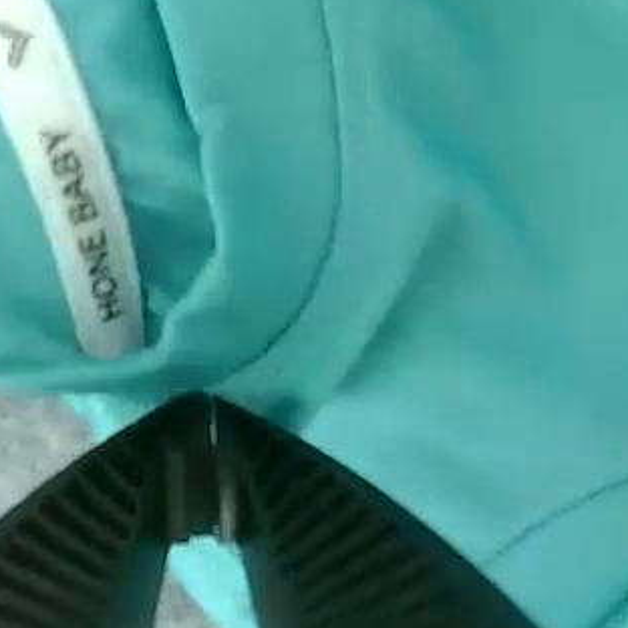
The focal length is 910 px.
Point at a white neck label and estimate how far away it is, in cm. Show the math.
Pixel: (37, 143)
Edge pixels: (15, 150), (95, 117)
Size in pixels = sqrt((95 - 15)**2 + (150 - 117)**2) = 87 px
Physical size ~ 1.0 cm
Depth = focal length * physical size / size in pixels = 910 * 1.0 / 87 = 10.5 cm
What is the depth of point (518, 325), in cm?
13.1
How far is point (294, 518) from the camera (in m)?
0.10
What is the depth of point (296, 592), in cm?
9.3
